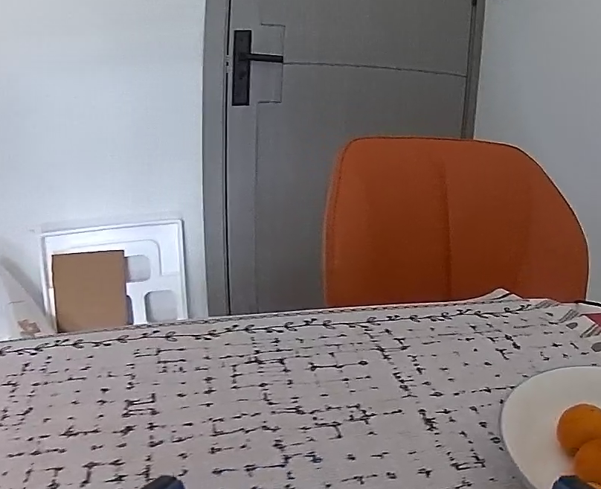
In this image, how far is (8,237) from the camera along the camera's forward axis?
1.62 m

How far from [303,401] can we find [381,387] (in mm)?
65

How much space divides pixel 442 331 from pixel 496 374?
90 mm

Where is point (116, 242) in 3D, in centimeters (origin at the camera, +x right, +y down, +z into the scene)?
(-57.8, -2.3, 167.8)

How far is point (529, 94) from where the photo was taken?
1464 mm

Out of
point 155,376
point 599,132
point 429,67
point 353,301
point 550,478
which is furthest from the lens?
point 429,67

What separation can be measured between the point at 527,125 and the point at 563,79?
0.21 m

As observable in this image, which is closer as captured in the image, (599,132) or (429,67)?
(599,132)

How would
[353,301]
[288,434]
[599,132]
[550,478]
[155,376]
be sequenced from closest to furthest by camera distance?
[550,478] < [288,434] < [155,376] < [353,301] < [599,132]

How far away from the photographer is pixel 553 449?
0.33 metres

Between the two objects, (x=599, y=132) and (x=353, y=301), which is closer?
(x=353, y=301)

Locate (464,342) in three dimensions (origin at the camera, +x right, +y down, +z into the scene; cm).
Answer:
(15.2, 9.0, 49.4)

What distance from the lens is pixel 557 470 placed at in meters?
0.31

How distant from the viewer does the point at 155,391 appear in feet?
1.38

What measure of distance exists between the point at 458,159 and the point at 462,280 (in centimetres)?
20.4

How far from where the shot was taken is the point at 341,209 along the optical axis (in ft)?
2.48

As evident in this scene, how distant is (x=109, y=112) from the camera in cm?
159.5

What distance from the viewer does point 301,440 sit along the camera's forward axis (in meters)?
0.36

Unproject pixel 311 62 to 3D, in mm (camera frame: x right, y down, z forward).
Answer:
(21, -569, 1660)

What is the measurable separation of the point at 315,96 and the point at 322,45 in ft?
0.55

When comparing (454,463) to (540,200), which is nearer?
(454,463)

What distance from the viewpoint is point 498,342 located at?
494 millimetres

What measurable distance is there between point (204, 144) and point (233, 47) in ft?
1.01
